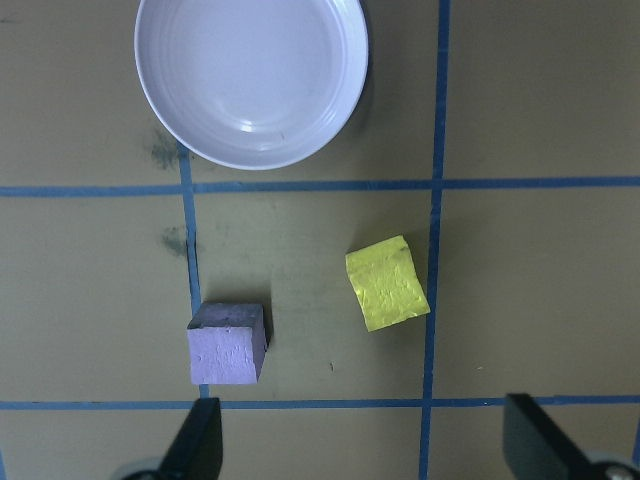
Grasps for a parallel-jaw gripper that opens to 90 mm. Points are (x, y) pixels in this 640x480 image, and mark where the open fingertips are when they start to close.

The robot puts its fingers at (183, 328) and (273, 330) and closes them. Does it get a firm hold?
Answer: Yes

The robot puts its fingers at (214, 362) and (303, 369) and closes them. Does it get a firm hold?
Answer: No

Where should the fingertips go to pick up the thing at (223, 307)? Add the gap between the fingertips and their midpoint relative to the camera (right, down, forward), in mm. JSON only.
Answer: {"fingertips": [[184, 338], [274, 336]], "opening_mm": 88, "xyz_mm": [-94, 98, 450]}

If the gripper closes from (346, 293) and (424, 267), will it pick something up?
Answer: Yes

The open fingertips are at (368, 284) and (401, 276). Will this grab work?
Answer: No

